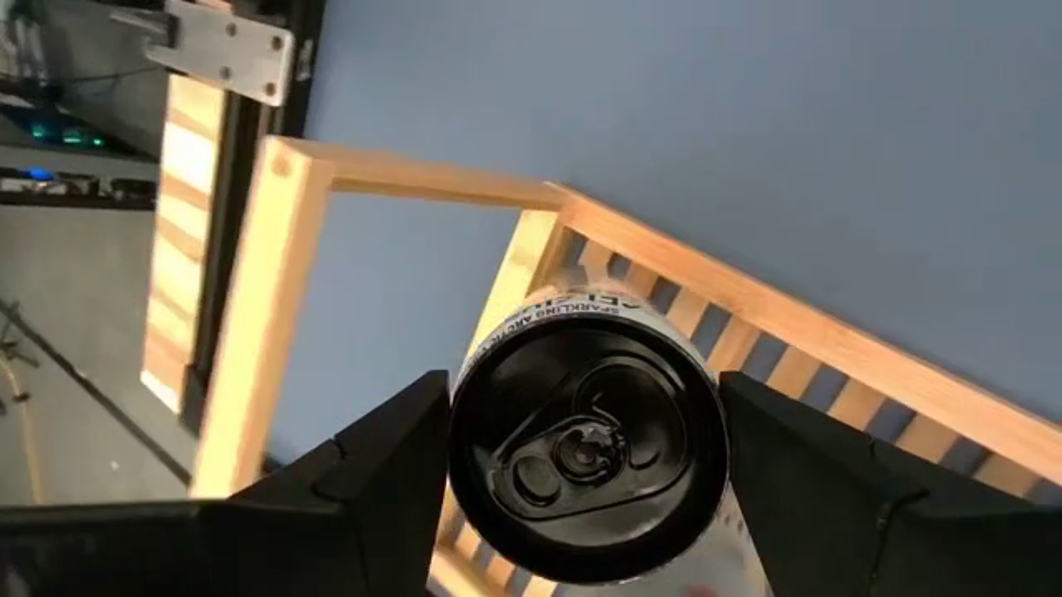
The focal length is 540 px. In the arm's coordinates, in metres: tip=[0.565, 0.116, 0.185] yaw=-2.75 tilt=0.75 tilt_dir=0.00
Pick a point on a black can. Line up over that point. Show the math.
Black can: at (588, 430)
Spot straight below the gripper: (585, 397)
Gap right in the picture ≈ 0.008 m
Gap up in the picture ≈ -0.002 m
Picture right, in the arm's axes = (cos(yaw), sin(yaw)) = (cos(-2.75), sin(-2.75)) = (-0.924, -0.382)
Picture up, in the arm's axes = (-sin(yaw), cos(yaw)) = (0.382, -0.924)
Move = gap right × picture right + gap up × picture up = 0.008 × (-0.924, -0.382) + (-0.002) × (0.382, -0.924) = (-0.008, -0.001) m
Goal = tip + move = (0.565, 0.116) + (-0.008, -0.001) = (0.557, 0.115) m
Length of the move = √((-0.008)² + (-0.001)²) = 0.008 m
Lined up to begin with (within 0.02 m)? 0.008 < 0.02, so yes
